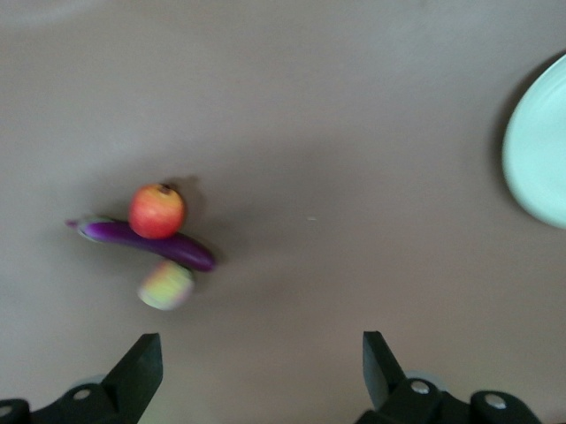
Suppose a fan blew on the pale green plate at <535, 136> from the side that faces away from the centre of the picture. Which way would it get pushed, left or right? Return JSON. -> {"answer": "left"}
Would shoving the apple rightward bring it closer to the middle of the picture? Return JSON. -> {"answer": "yes"}
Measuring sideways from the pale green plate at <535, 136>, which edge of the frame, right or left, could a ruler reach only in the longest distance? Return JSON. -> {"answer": "left"}
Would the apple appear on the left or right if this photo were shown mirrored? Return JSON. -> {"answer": "right"}
